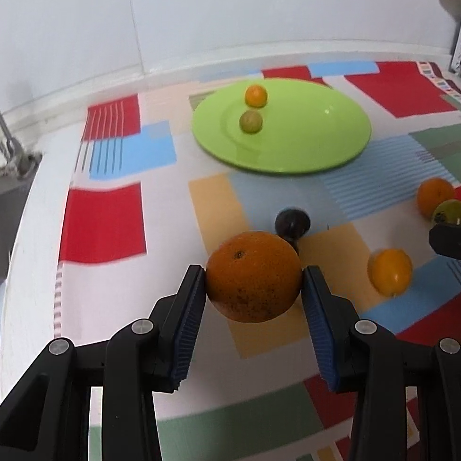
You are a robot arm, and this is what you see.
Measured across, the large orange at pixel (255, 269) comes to 0.04m.
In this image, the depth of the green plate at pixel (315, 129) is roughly 0.35m.
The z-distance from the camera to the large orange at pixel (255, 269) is 0.11m.
